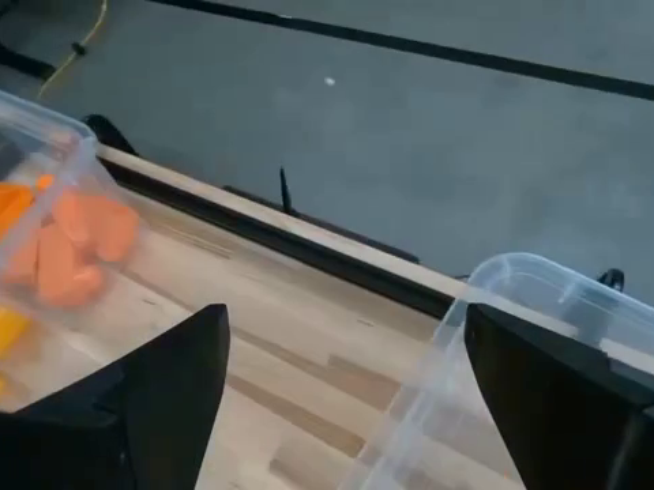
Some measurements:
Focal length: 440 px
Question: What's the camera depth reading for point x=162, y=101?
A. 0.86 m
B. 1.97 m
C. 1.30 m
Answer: B.

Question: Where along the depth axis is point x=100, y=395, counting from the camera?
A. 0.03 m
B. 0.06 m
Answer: B.

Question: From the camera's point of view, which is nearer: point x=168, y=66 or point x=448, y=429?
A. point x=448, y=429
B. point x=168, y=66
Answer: A.

